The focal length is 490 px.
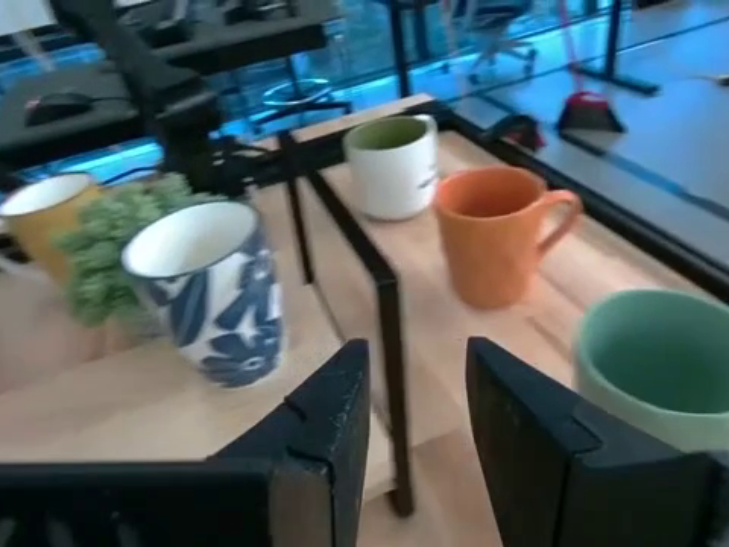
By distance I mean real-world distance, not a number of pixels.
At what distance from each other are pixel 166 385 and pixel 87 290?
3.85 inches

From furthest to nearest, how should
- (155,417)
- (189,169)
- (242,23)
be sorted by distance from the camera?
(242,23)
(189,169)
(155,417)

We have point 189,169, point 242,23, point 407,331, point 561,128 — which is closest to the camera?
point 407,331

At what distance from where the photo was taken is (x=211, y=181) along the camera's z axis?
0.650 meters

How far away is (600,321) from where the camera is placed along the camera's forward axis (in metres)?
0.272

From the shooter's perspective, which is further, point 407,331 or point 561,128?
point 561,128

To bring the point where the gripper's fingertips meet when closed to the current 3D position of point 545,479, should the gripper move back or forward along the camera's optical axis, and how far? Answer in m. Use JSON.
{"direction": "back", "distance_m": 0.042}

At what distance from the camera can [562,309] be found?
0.409 meters

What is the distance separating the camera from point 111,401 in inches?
13.84

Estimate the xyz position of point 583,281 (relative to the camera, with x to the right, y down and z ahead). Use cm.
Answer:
(19.4, 0.7, 43.0)

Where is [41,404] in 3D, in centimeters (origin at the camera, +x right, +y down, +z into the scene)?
(-23.6, 9.6, 36.1)

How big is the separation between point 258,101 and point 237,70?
100.34 inches

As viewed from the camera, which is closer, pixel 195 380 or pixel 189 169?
pixel 195 380

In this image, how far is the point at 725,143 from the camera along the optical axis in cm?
228.6

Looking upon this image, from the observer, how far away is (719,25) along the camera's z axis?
3575 millimetres

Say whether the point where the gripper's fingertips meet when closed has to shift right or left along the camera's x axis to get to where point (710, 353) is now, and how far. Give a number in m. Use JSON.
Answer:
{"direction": "right", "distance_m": 0.175}

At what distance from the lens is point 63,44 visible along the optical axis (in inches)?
113.79

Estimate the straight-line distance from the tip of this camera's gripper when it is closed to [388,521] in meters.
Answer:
0.228

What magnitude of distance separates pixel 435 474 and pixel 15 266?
1.606ft

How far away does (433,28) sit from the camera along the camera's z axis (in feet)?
11.123

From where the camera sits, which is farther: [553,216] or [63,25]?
[63,25]

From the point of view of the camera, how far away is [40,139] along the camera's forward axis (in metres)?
0.880

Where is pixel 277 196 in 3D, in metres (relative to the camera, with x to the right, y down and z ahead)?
(-0.117, -0.103, 0.665)

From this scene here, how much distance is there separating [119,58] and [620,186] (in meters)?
2.100

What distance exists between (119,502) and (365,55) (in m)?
3.687

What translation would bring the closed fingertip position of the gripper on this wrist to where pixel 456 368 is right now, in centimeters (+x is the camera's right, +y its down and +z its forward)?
(5.8, 5.5, 27.0)

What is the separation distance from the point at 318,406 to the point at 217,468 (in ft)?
0.121
